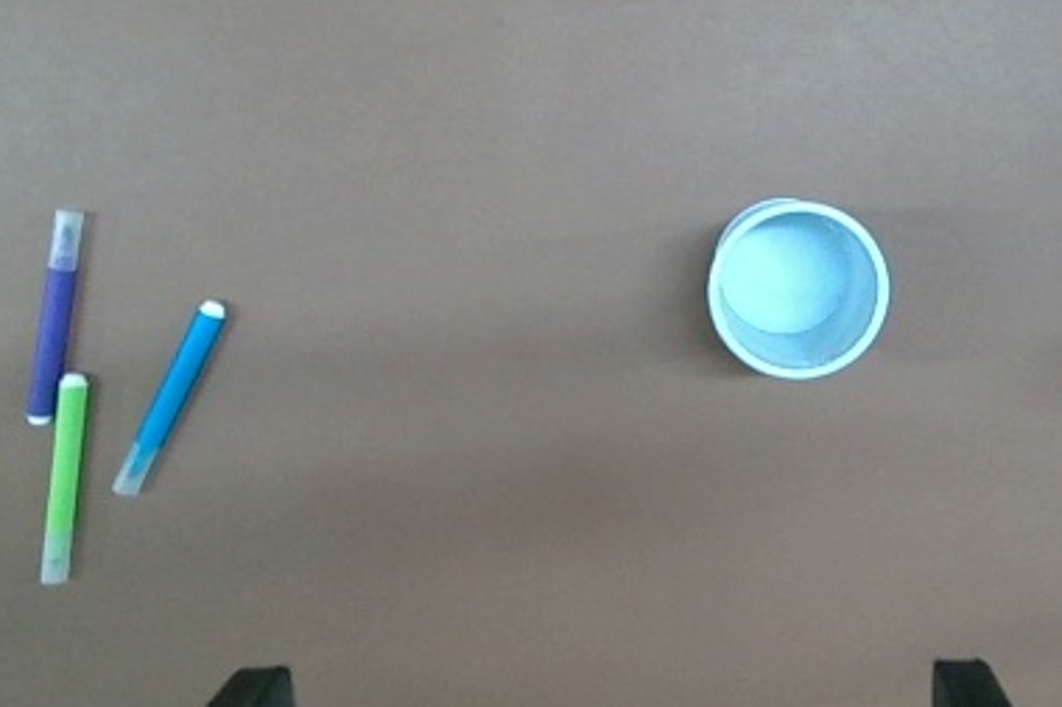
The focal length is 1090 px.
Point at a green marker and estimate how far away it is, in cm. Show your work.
Position in the image: (62, 479)
Opposite edges: (55, 586), (76, 372)
Apparent size = √((76 − 55)² + (586 − 372)²) = 215 px
Actual size ≈ 13.7 cm
Depth = focal length × actual size ÷ apparent size = 1090 × 13.7 ÷ 215 = 69.5 cm
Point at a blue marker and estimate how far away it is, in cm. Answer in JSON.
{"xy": [169, 395], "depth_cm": 64.9}
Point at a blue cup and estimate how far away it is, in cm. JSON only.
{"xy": [795, 289], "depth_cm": 63.7}
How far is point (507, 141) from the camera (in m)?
0.638
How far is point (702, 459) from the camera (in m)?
0.655
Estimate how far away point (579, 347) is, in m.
0.650
